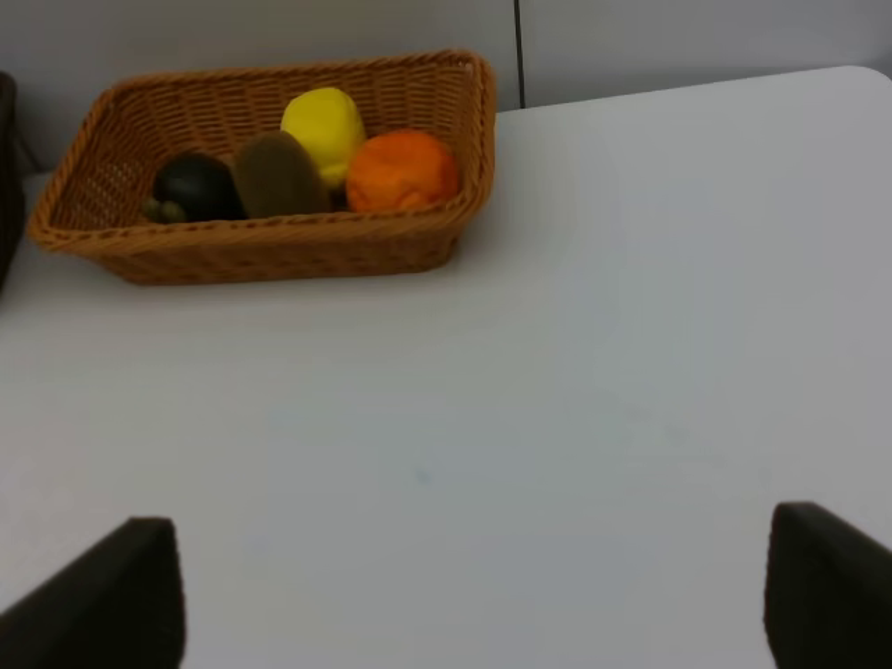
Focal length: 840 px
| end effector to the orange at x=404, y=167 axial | 16.5 in |
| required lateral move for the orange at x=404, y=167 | left |
